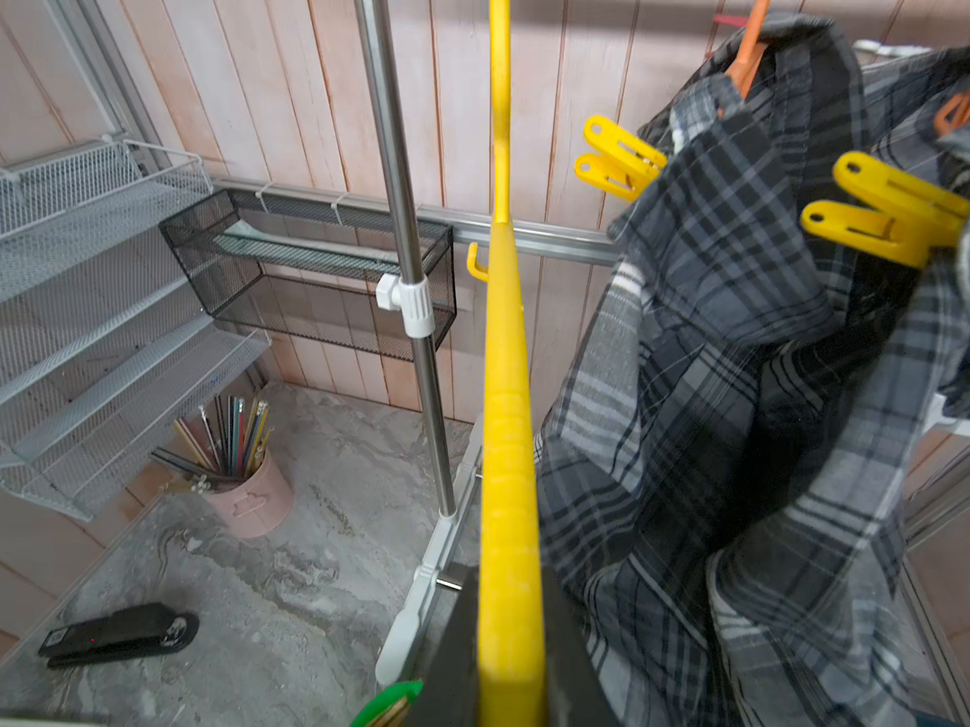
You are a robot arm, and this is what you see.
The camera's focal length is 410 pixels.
> how wide the black stapler is?
2.3 inches wide.
> Which object, the pink pencil cup or the yellow clothespin at <915, 218>, has more distance to the camera?
It's the pink pencil cup.
> What's the depth to the black stapler?
It's roughly 19.0 inches from the lens.
